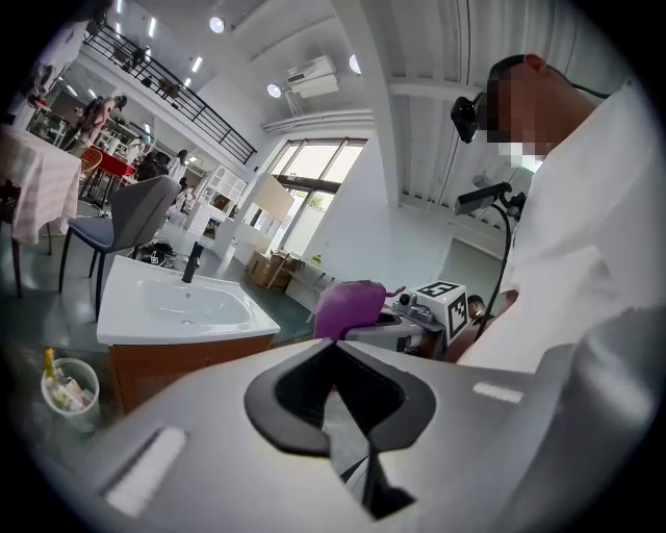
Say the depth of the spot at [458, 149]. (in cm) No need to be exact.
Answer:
It's 133 cm away.
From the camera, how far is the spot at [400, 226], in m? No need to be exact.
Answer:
2.74 m or so.
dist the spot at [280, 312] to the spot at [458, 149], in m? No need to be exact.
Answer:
It comes to 3.11 m.
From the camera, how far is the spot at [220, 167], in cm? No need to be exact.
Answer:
Looks like 337 cm.
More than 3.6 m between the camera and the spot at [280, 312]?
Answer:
No
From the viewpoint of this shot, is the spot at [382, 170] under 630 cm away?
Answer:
Yes
